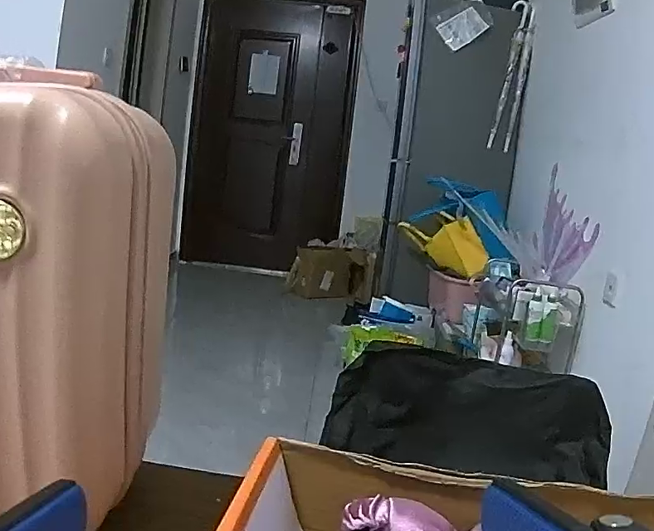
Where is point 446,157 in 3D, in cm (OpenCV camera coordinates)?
(55.2, -50.7, 282.4)

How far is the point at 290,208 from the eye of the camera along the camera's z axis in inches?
184.27

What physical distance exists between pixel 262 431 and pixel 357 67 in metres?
3.117

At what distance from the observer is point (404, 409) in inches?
42.55

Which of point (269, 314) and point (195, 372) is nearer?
point (195, 372)

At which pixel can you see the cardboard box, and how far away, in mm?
(264,509), 272 mm

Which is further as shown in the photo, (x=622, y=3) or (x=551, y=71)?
(x=551, y=71)

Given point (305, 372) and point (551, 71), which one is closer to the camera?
point (551, 71)

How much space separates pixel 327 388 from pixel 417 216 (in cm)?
84.2

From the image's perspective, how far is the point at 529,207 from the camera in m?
2.541

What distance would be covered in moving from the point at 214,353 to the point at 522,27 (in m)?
2.141

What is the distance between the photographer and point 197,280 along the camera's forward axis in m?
4.187

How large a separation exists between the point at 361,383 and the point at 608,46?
1.478m

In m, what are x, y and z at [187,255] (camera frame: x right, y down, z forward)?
(-1.071, -0.083, 4.733)

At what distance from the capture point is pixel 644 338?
1.425 m

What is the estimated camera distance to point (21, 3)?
7.353ft

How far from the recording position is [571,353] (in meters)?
1.863

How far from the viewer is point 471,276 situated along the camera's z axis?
2.398 m
